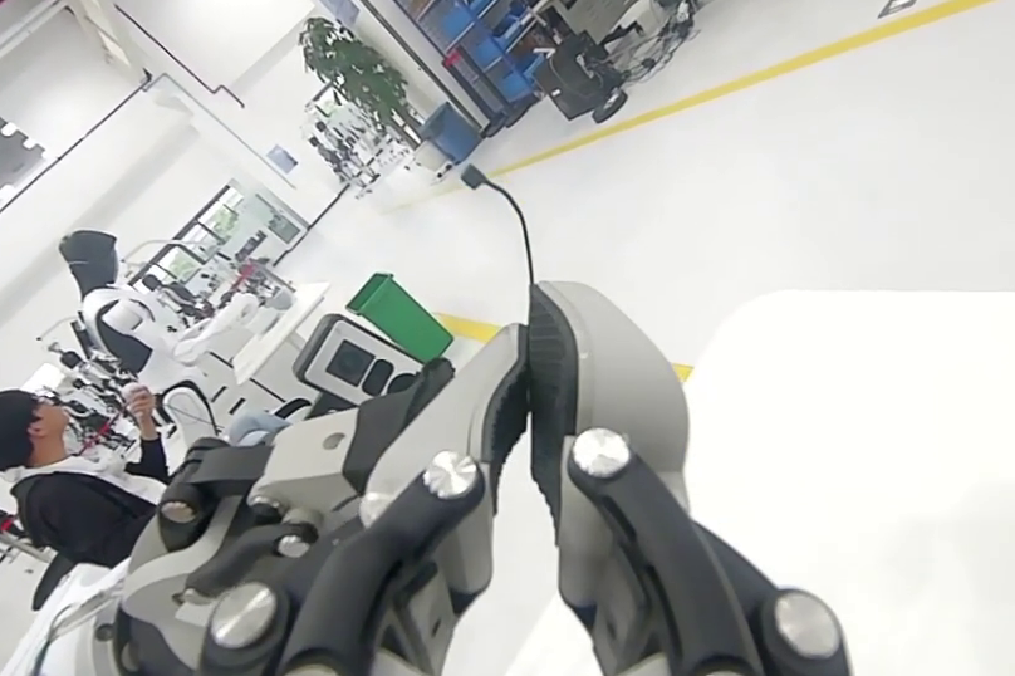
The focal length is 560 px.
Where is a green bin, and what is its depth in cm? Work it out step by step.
Location: (383, 304)
Edge pixels: (362, 286), (445, 349)
Size in the image = √((445 - 362)² + (349 - 286)²) = 104 px
True size ≈ 47.8 cm
Distance = focal length × true size / size in the image = 560 × 47.8 / 104 = 257.4 cm
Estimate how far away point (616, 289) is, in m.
2.031
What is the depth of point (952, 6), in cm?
177.5
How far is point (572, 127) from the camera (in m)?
3.683
